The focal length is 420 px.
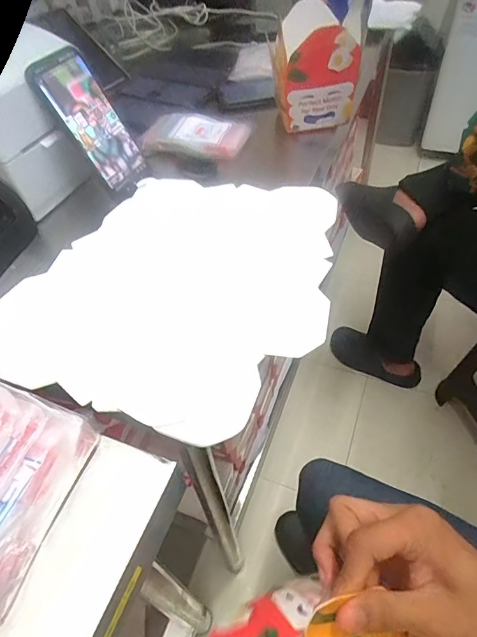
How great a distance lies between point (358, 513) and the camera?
0.282m

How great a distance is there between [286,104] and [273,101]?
7.1cm

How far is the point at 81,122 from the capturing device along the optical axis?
0.475 metres

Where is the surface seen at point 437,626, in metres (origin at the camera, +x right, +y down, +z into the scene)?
(0.109, 0.169, 0.231)

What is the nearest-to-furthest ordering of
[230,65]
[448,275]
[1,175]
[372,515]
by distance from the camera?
[372,515] < [1,175] < [230,65] < [448,275]

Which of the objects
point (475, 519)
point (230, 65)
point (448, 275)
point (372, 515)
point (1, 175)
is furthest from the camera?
point (475, 519)

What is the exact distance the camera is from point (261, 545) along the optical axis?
1.069 metres

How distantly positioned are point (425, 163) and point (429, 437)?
138.5 cm

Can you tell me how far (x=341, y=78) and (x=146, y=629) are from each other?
0.930 meters

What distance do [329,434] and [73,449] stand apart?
111.5 cm

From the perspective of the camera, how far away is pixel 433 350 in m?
1.210

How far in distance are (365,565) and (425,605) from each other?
0.036 meters

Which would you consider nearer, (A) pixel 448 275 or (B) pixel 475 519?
(A) pixel 448 275

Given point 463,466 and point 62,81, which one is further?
point 463,466

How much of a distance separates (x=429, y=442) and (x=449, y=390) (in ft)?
0.823

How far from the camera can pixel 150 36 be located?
925 millimetres

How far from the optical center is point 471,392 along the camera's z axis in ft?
3.547

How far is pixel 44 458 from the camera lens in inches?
11.75

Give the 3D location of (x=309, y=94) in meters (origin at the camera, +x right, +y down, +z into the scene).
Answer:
(0.093, -0.293, 0.549)

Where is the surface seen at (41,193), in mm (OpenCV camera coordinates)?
(-233, -148, 497)

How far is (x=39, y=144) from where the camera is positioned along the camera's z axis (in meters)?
0.468

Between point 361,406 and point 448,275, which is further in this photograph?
point 361,406

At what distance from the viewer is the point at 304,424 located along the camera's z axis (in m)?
1.315
